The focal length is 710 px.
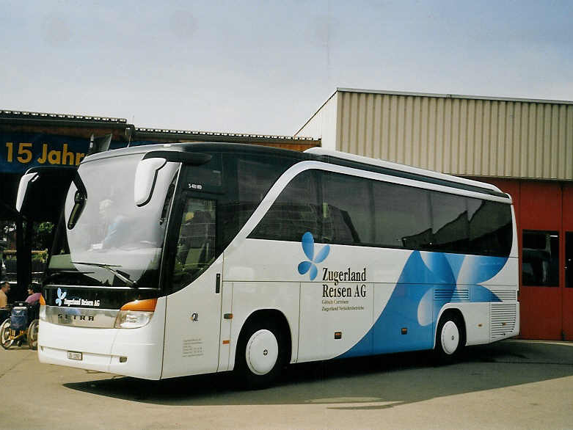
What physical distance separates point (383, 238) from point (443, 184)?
8.56 feet

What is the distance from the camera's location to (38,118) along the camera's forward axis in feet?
53.1

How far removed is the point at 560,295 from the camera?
740 inches

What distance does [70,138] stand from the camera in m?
16.4

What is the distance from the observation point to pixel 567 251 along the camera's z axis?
19036 millimetres

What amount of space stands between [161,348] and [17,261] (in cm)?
1328

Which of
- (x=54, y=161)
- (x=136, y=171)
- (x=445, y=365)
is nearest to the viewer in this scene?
(x=136, y=171)

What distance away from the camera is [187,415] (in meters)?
7.89

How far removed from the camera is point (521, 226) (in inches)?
746

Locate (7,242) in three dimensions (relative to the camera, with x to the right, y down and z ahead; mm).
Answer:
(-13327, 1315, 34195)

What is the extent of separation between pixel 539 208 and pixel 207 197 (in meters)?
12.6

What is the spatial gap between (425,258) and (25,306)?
307 inches

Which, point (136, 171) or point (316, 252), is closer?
point (136, 171)

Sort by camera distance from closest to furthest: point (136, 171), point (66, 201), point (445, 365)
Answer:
point (136, 171)
point (66, 201)
point (445, 365)

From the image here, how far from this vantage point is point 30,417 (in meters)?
7.51

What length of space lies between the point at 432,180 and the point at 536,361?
175 inches

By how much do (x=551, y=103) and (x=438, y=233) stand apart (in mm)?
7548

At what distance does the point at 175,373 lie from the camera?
8.59 meters

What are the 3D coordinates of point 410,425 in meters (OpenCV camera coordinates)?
(1.34, 2.28, 7.69)

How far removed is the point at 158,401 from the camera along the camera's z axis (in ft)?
28.7

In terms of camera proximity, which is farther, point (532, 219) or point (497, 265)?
point (532, 219)

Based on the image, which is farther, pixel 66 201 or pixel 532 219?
pixel 532 219

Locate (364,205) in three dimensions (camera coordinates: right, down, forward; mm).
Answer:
(1288, -152, 11785)
